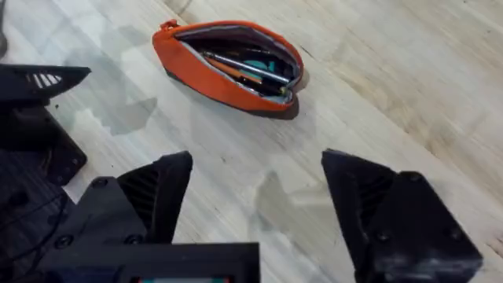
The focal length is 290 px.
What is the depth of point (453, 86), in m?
0.396
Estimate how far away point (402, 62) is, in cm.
41.3
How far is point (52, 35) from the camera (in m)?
0.540
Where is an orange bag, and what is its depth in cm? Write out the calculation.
Position in the image: (194, 69)
Edge pixels: (155, 33), (296, 84)
Size in pixels = √((296 - 155)² + (84 - 33)²) = 150 px
Real size ≈ 21.3 cm
Distance from the camera = focal length · real size / size in pixels = 290 · 21.3 / 150 = 41.2 cm
